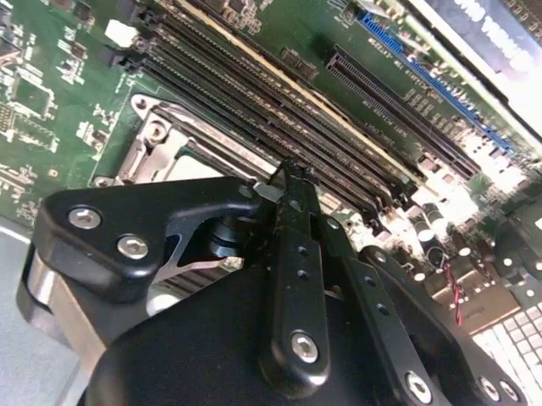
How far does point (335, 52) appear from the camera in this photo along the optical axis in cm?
13.3

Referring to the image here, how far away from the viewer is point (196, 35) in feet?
0.446

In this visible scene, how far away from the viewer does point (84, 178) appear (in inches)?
7.28

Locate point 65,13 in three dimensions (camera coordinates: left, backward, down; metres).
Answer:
(0.085, -0.138, -0.078)

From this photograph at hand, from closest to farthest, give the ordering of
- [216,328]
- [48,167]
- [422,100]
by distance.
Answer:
[216,328], [422,100], [48,167]

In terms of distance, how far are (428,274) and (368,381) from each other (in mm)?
158

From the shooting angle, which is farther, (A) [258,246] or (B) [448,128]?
(B) [448,128]

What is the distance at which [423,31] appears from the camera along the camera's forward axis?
72mm

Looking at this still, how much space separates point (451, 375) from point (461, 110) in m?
0.112

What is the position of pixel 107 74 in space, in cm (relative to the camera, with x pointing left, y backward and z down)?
(7.3, -15.1, -5.8)

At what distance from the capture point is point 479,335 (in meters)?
0.181

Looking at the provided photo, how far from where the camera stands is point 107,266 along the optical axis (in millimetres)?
65

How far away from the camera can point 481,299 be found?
0.623 ft

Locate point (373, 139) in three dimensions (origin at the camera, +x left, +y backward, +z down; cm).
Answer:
(-5.0, -16.0, -3.0)

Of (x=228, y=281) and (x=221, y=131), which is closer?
(x=228, y=281)

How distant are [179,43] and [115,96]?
43 mm

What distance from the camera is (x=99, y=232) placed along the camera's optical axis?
0.070 meters

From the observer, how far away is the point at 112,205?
7.8cm

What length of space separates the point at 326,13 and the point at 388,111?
47mm

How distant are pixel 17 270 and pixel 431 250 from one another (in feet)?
0.774

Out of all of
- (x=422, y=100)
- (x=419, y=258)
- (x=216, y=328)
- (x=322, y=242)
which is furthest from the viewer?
(x=419, y=258)

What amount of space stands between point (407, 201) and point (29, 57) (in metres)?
0.188

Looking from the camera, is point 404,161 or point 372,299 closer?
point 372,299
